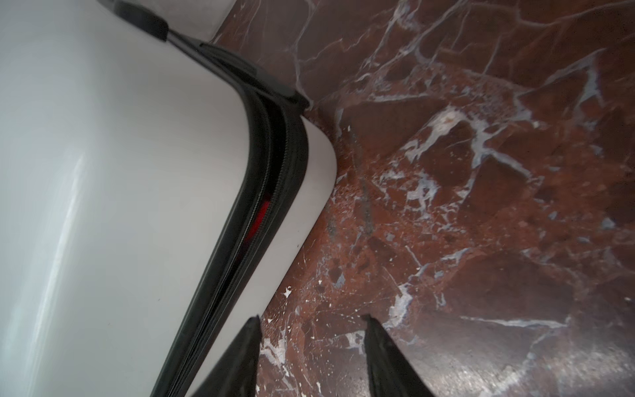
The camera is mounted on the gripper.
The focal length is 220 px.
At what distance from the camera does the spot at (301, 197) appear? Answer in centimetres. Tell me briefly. Maybe 18.7 centimeters.
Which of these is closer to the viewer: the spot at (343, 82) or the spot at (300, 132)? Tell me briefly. The nearer one is the spot at (300, 132).
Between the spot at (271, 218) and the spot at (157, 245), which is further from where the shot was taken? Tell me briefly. That's the spot at (271, 218).
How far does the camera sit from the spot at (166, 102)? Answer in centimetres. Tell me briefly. The depth is 11.1 centimeters.
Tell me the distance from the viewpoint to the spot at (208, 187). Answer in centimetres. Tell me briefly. That's 13.1 centimeters.
